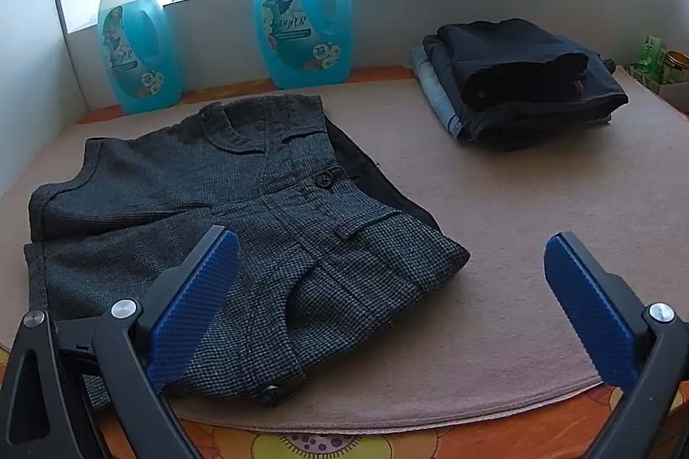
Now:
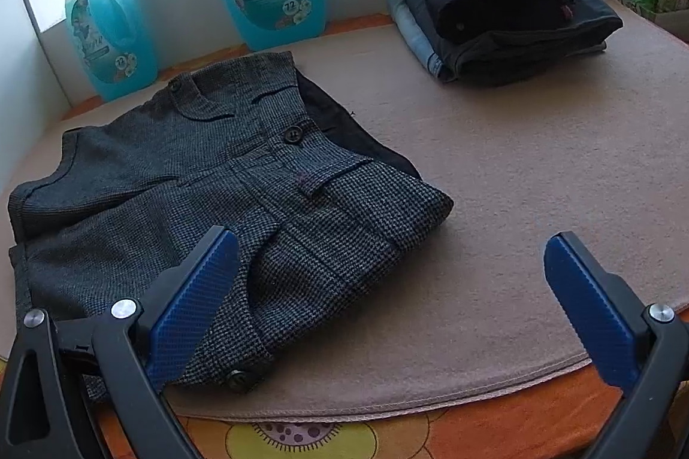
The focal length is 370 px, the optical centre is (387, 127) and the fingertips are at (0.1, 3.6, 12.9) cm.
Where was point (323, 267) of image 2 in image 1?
[357, 302]
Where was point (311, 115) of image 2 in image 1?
[340, 162]
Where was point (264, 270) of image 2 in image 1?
[300, 301]
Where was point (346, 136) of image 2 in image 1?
[372, 185]
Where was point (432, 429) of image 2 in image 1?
[440, 443]
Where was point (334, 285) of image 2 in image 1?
[365, 317]
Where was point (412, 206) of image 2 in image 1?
[435, 256]
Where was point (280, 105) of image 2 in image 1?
[310, 148]
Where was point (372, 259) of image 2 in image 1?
[399, 298]
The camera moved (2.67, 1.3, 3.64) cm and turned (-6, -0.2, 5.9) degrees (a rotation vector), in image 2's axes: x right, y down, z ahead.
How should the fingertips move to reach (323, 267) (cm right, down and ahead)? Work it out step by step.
Same point in image 1: (357, 302)
Lens distortion: large, but it has little effect on this depth
With the camera's turn undone = (357, 302) rotated by (6, 0.2, -5.9) degrees = (375, 259)
Disparity in x = 375 - 323 = 52 px
Pixels from centre = 375 - 387 = -12 px
Depth = (focal length × move right - pixels from centre × move ahead) / disparity = (370 × 2.67 - (-12) × 3.64) / 52 = (987.9 - (-43.68)) / 52 = 1031.58 / 52 = 19.8 cm
Right of the camera ≈ -3.6 cm
Down from the camera ≈ 8.0 cm
Offset = (right, down, depth) - fingertips = (-3.6, 8.0, 19.8) - (0.1, 3.6, 12.9) = (-3.7, 4.4, 6.9) cm
Between the fingers? no
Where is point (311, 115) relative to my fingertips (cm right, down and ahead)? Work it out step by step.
Same point in image 1: (340, 162)
Lens distortion: small
With the camera's turn undone = (340, 162) rotated by (6, 0.2, -5.9) degrees = (343, 128)
Disparity in x = 343 - 311 = 32 px
Pixels from centre = 343 - 387 = -44 px
Depth = (focal length × move right - pixels from centre × move ahead) / disparity = (370 × 2.67 - (-44) × 3.64) / 32 = (987.9 - (-160.16)) / 32 = 1148.06 / 32 = 35.9 cm
Right of the camera = (x - centre x) × depth / focal length = (311 - 387) × 35.9 / 370 = -7.4 cm
Down from the camera = (y - centre y) × depth / focal length = (115 - 127) × 35.9 / 370 = -1.2 cm
Offset = (right, down, depth) - fingertips = (-7.4, -1.2, 35.9) - (0.1, 3.6, 12.9) = (-7.5, -4.8, 23.0) cm
Between the fingers? no
